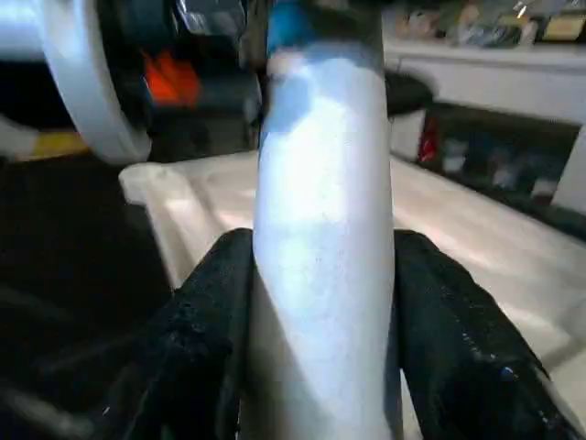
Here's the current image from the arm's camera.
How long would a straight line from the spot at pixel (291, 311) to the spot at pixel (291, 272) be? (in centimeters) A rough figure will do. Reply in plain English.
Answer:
roughly 1 cm
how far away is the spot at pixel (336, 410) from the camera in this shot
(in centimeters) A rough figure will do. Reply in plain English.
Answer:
Around 8 cm.
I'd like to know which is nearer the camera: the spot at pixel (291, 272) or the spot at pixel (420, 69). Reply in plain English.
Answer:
The spot at pixel (291, 272) is nearer.
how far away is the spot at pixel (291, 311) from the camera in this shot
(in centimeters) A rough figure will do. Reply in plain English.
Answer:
Depth: 8 cm.
